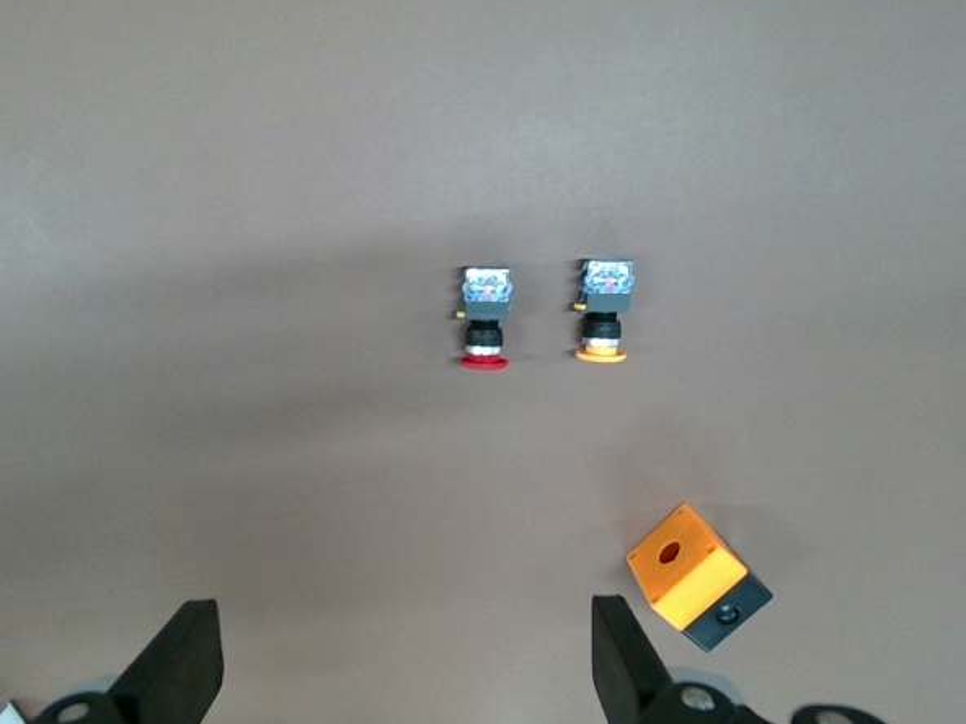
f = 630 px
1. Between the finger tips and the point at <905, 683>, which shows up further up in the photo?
In the photo, the finger tips appear further up.
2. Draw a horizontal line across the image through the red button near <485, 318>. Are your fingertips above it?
No.
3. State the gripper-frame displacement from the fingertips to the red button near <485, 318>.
Go 42 mm right, 69 mm up and 318 mm forward.
